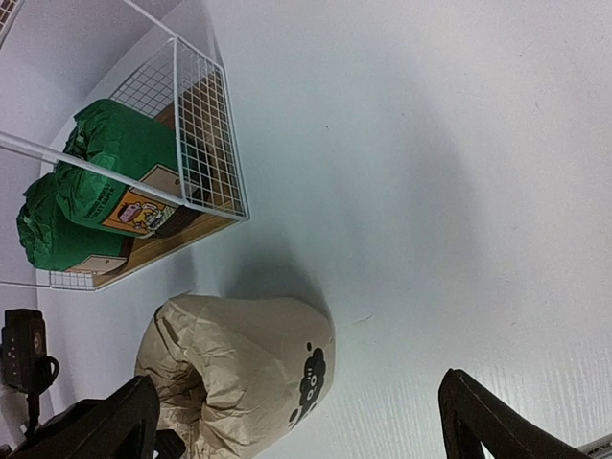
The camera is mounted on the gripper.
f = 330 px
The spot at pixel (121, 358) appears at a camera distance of 0.376 m.
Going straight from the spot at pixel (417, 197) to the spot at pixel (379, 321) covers 0.096 m.
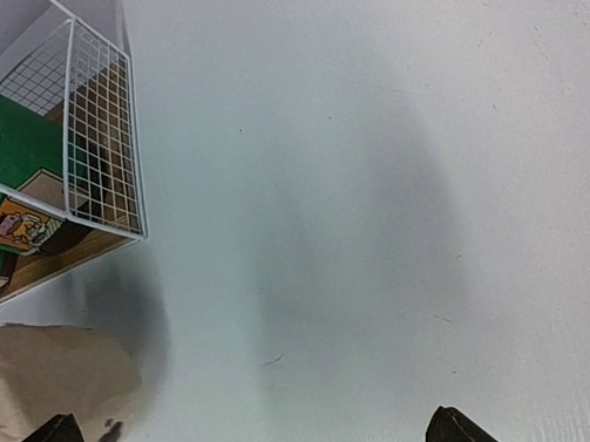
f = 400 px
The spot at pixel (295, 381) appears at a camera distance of 0.235 m.
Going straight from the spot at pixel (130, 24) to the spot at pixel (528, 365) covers 0.464 m.
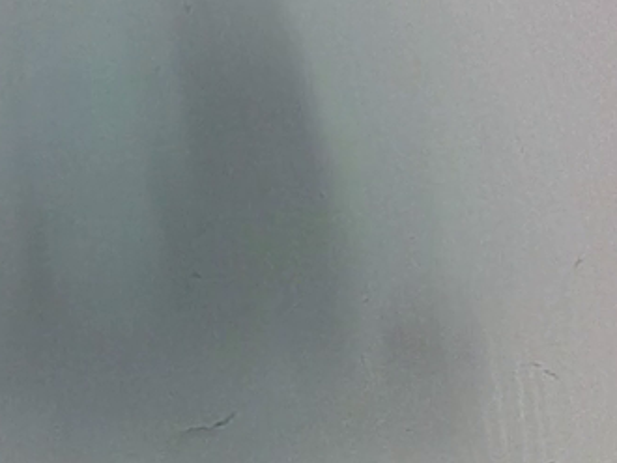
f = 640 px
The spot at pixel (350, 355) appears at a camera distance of 0.195 m.
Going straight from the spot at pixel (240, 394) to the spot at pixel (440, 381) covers 0.062 m.
